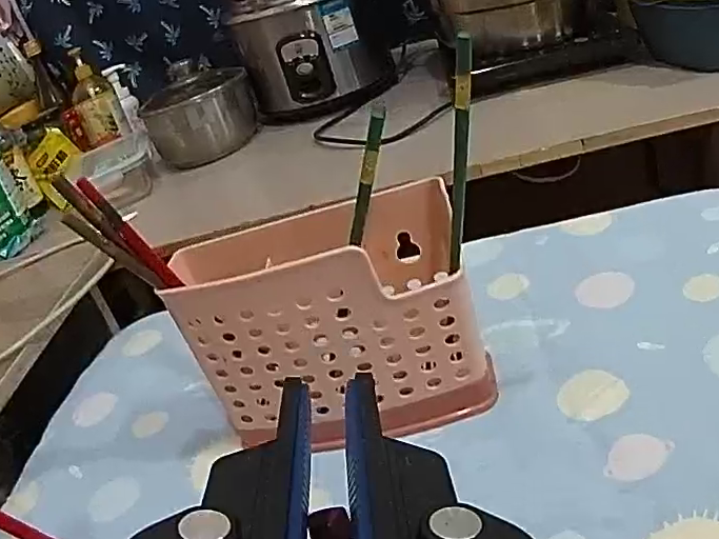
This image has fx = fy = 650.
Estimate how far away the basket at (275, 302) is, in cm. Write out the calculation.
Actual size ≈ 18.0 cm
Edges: (201, 366), (468, 292)
Apparent size = sqrt((468 - 201)^2 + (366 - 292)^2) = 277 px
Depth = focal length * actual size / apparent size = 650 * 18.0 / 277 = 42.2 cm
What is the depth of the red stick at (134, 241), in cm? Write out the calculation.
Actual size ≈ 9.0 cm
Edges: (77, 179), (176, 286)
Apparent size = sqrt((176 - 77)^2 + (286 - 179)^2) = 146 px
Depth = focal length * actual size / apparent size = 650 * 9.0 / 146 = 40.1 cm
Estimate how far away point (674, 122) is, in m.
0.639
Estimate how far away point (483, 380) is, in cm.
41.4
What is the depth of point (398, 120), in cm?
89.4
